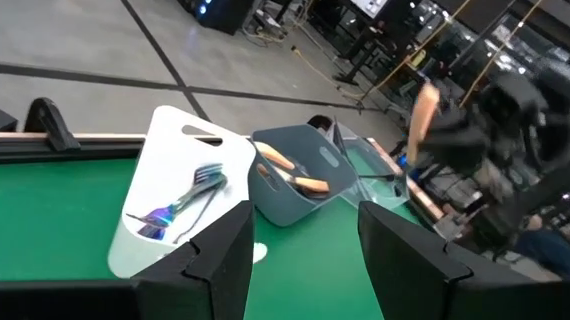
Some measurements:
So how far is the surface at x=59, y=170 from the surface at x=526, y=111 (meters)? roughly 0.531 m
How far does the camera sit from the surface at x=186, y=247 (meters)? The surface at x=186, y=247 sits about 0.072 m away.
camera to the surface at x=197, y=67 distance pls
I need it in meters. That's 2.591 m.
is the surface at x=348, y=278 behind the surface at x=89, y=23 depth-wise No.
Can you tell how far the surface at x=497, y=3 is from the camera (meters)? Somewhere near 4.263 m.
